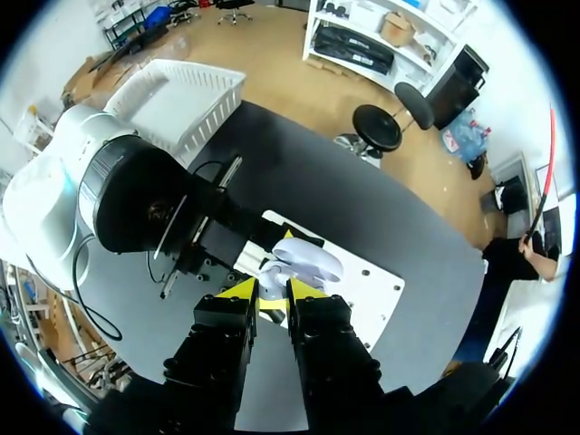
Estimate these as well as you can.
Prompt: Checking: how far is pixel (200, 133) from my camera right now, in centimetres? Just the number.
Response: 31

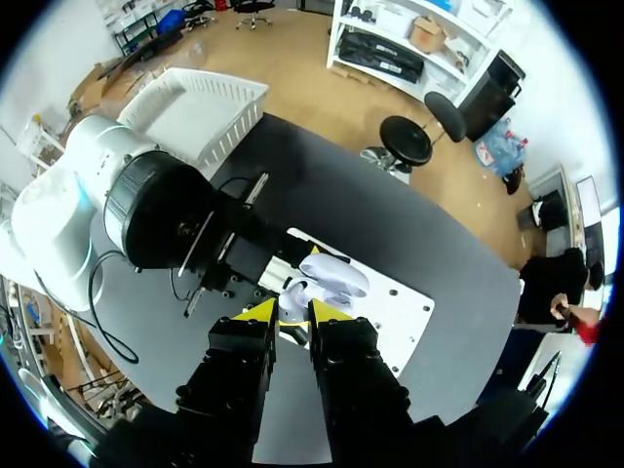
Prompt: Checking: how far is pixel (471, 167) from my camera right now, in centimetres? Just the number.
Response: 131

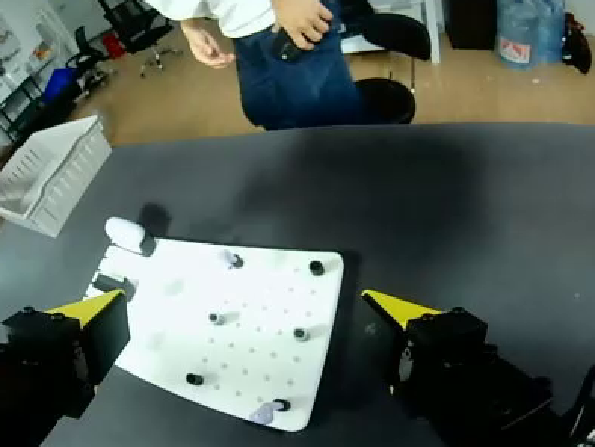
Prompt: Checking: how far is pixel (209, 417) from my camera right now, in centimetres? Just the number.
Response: 23

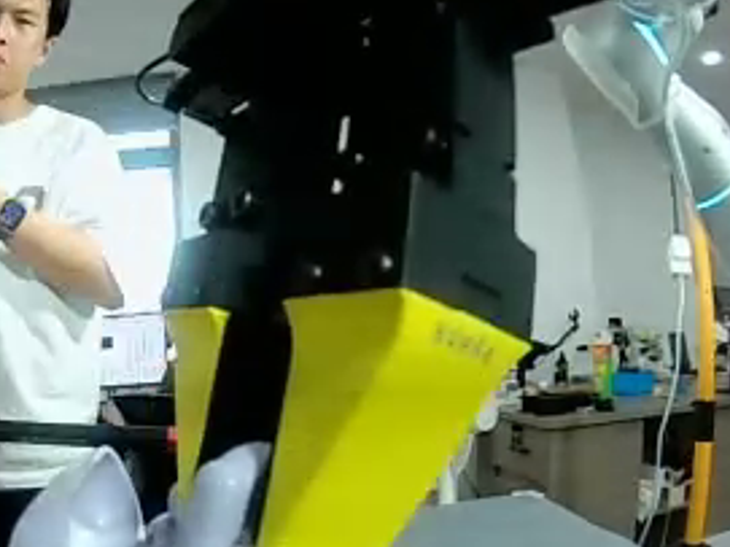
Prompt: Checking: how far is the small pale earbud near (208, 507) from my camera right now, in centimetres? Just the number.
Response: 7

